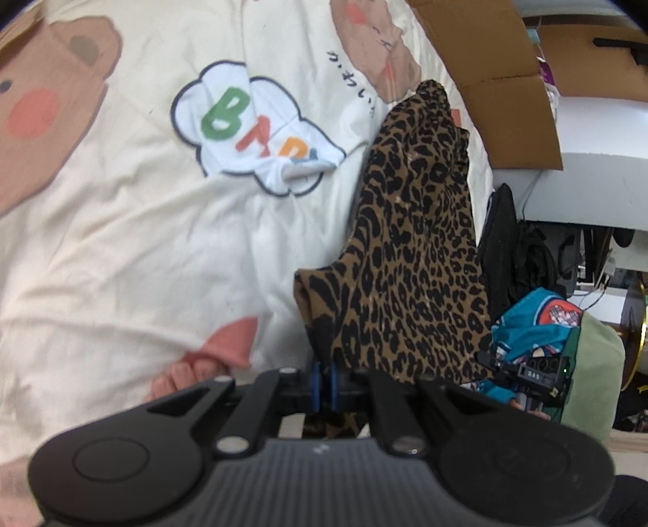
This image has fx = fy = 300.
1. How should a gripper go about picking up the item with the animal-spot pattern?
It should pinch a fold of the soft fabric and lift slowly, taking care not to grab the sheet underneath.
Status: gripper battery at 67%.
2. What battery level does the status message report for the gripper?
The gripper battery is reported at 67%.
3. From where the camera is, is pixel 178,155 the more distant one compared to pixel 486,217? Reply YES or NO.
NO.
4. Let me know the depth of the bedsheet at 142,227. Answer in mm. Number only.
145
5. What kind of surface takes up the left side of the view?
It is a wrinkled cream-coloured sheet printed with cartoon bears and a cloud-shaped design with colourful letters.
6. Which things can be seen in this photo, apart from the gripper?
There is a leopard-print cloth item, a cream sheet with cartoon bears, brown cardboard, and some blue, green and black items off to the right.
